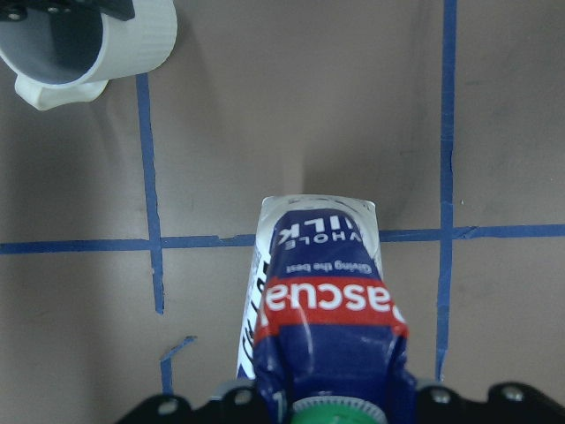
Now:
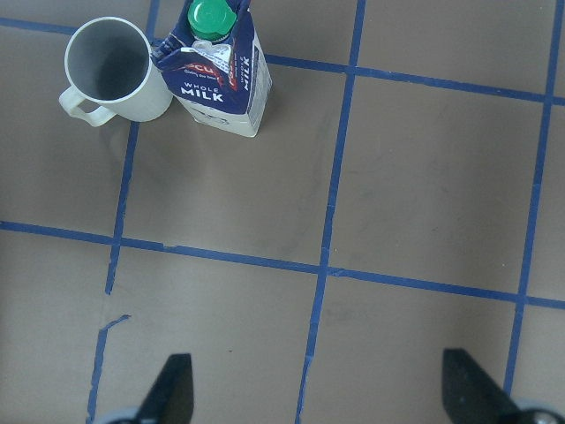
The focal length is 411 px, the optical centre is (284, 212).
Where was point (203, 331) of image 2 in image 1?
hidden
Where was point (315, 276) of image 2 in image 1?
[437, 243]
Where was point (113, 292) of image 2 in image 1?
[167, 311]
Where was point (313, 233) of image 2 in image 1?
[426, 184]
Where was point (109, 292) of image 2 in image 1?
[161, 311]
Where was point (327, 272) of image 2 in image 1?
[454, 235]
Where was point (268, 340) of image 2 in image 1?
hidden
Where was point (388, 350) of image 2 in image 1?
[552, 325]
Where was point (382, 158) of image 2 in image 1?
[517, 52]
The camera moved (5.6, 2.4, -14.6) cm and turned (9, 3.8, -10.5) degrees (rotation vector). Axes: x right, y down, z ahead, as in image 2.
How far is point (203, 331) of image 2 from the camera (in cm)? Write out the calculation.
Same point in image 1: hidden, so can't triangulate
Depth by eye: about 48.4 cm
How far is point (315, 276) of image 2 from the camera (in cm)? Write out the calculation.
Same point in image 1: (437, 243)
Lens distortion: small
Corrected for the turn = (437, 243) rotated by (-9, -3.8, 10.5) degrees = (397, 333)
Shift in x = 397 - 315 = 82 px
Pixels from centre = 397 - 284 = 113 px
Depth = (focal length * move right - pixels from centre * move ahead) / shift = (411 * 5.6 - 113 * (-14.6)) / 82 = (2301.6 - (-1649.8)) / 82 = 3951.4 / 82 = 48.2 cm
